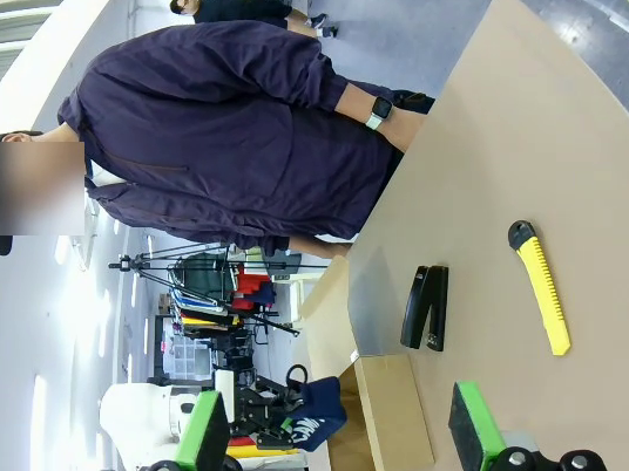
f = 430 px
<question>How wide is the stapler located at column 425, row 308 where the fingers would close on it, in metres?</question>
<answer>0.056</answer>
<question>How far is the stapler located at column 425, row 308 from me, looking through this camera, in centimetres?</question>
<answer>55.8</answer>
